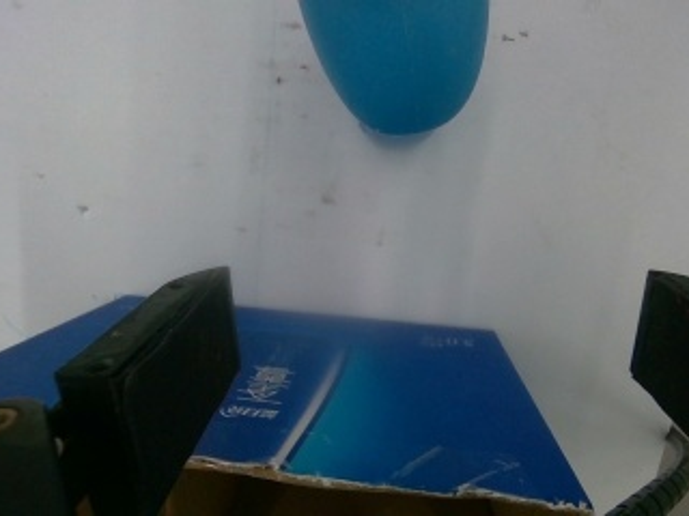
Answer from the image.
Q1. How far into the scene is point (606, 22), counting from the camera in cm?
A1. 26.5 cm.

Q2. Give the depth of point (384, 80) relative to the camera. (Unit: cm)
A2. 12.8 cm.

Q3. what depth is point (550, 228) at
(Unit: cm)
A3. 29.3 cm.

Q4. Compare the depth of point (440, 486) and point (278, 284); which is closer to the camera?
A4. Point (440, 486).

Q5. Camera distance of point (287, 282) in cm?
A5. 31.4 cm.

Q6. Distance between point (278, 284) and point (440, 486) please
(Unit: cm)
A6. 18.8 cm.

